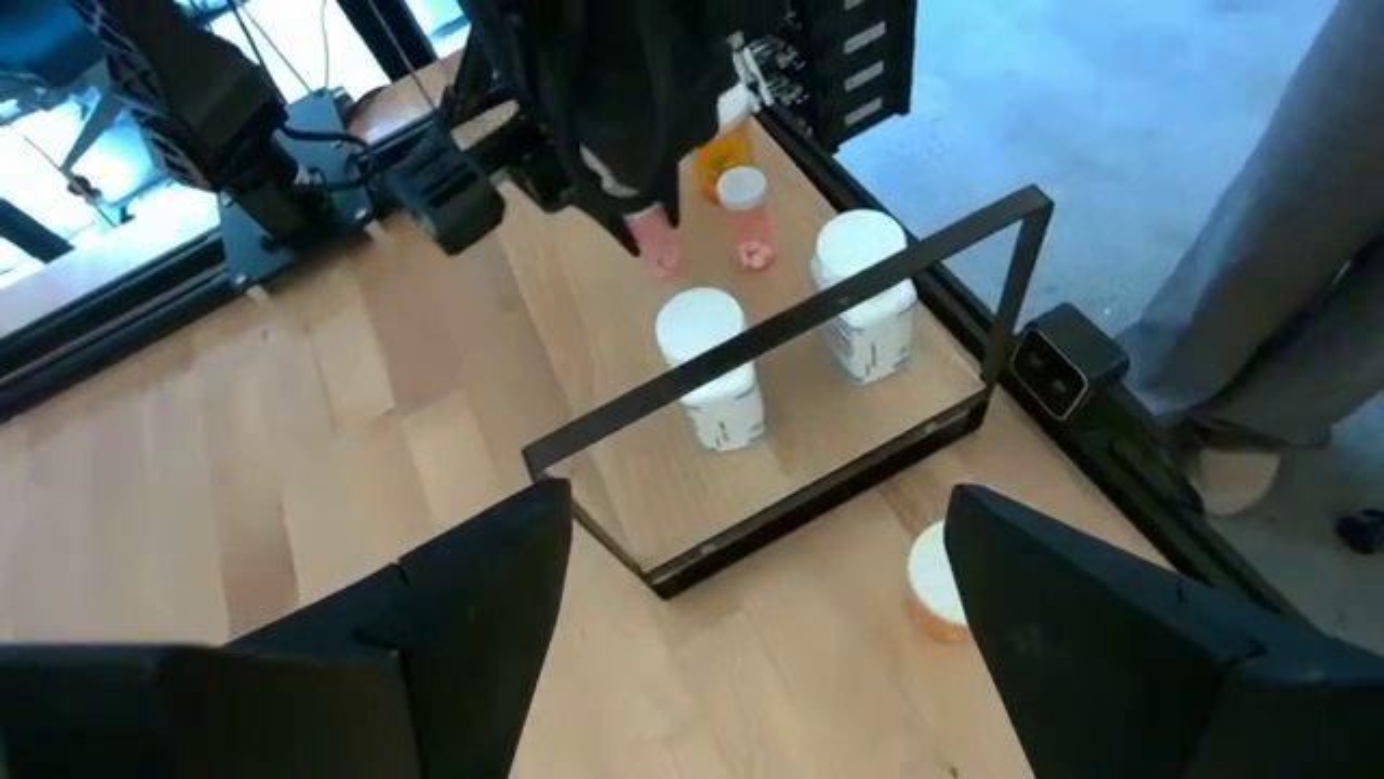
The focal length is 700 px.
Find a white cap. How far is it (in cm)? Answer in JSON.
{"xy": [861, 239], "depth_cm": 31.0}
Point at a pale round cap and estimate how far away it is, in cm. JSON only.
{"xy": [699, 323], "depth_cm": 30.7}
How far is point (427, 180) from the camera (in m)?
0.283
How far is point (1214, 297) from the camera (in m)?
0.829
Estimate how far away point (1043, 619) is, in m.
0.081
